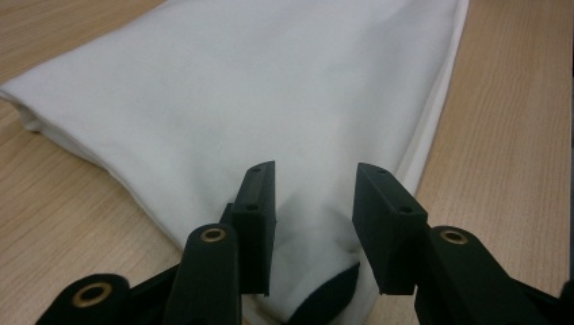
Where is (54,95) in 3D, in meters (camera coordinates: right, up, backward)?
(-0.111, 0.032, -0.139)

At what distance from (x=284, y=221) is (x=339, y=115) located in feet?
0.240

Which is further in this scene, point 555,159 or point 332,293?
point 555,159

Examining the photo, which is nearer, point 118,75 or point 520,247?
point 520,247

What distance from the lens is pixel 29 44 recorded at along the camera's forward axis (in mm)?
182

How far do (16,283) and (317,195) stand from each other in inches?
4.30

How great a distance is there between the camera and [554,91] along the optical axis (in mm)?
186

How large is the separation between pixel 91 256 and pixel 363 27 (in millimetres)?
203

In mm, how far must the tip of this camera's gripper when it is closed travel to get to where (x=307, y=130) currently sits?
38

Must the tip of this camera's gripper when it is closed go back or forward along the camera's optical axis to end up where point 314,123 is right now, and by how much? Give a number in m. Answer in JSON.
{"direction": "forward", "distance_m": 0.034}

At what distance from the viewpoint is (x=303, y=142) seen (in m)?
0.137

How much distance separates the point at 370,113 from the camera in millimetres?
157

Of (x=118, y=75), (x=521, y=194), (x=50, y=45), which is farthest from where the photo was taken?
(x=50, y=45)

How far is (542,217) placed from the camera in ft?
0.426

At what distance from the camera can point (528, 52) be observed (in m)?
0.212

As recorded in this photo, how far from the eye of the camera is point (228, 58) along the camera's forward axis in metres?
0.178

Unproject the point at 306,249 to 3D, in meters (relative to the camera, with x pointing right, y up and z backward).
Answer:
(0.006, -0.028, -0.096)

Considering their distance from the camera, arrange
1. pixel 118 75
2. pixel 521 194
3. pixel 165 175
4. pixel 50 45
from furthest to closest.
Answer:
pixel 50 45
pixel 118 75
pixel 521 194
pixel 165 175

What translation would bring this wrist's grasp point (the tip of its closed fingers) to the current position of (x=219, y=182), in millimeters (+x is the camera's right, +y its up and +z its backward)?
(-36, 0, -1)

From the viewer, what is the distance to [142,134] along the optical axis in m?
0.133

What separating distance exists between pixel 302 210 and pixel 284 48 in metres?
0.121

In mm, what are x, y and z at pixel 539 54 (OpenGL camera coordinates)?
(182, 78, -210)

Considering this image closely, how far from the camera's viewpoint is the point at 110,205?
12.0cm

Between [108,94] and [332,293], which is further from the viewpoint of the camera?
[108,94]

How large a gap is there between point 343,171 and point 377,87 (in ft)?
0.228

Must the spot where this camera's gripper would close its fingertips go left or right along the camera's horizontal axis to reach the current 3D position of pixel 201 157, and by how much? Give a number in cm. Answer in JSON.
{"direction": "left", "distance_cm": 4.6}
